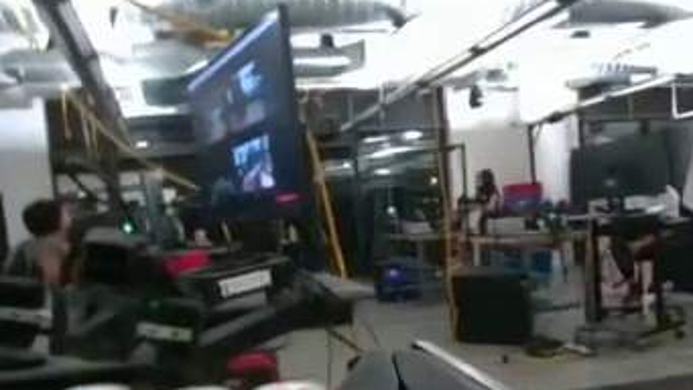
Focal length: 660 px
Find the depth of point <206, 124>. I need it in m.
1.45
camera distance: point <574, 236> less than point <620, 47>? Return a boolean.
True
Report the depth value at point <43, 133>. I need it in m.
4.60
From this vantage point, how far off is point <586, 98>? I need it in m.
5.26
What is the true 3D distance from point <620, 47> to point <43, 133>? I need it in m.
4.36
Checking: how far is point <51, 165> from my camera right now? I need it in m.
4.60
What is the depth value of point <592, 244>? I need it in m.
4.40
